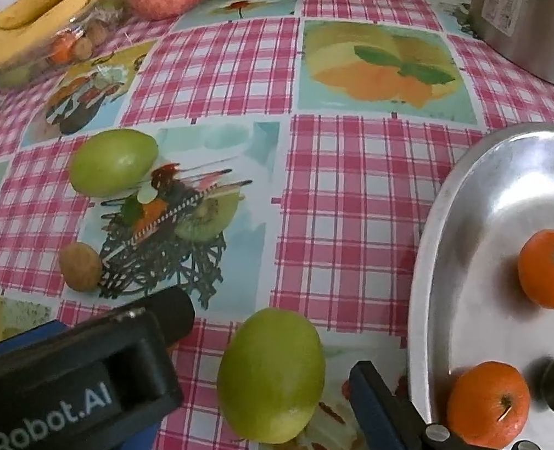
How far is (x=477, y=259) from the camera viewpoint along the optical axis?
14.0 cm

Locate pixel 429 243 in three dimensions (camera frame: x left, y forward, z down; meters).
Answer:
(-0.057, 0.117, 0.005)

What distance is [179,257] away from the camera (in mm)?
164

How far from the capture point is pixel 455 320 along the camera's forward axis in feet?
0.42

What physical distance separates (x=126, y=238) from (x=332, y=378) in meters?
0.13

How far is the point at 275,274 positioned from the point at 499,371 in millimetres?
107

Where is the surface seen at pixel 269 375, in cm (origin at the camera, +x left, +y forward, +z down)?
(0.2, 10.2, 4.8)

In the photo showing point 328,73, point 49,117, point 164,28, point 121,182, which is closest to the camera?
point 121,182

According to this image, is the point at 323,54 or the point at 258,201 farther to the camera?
the point at 323,54

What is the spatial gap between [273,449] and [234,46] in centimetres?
26.4

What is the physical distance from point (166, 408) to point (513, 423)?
0.12 meters

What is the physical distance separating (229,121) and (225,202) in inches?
2.35

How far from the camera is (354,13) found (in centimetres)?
24.7

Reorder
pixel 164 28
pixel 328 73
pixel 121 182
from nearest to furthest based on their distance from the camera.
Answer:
pixel 121 182
pixel 328 73
pixel 164 28

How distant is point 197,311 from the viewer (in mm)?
150

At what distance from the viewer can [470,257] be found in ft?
0.46

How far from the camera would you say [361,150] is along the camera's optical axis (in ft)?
0.58

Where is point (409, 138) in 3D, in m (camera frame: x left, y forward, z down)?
(-0.075, 0.179, -0.051)

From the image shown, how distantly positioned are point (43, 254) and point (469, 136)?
275mm

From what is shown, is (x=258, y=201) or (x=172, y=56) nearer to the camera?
(x=258, y=201)

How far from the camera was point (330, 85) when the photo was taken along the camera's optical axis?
202 mm

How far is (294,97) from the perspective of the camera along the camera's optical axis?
0.659ft

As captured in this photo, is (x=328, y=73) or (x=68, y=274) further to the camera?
(x=328, y=73)
